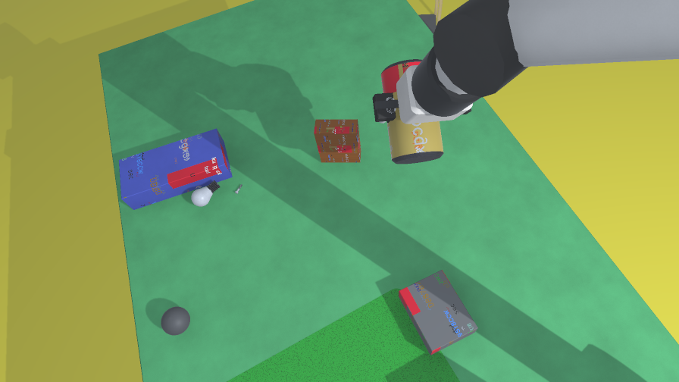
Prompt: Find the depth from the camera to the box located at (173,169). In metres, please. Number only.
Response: 0.729

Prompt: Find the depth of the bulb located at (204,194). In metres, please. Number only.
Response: 0.715

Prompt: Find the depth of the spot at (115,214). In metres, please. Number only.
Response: 1.662

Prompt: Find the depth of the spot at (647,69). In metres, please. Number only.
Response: 1.736

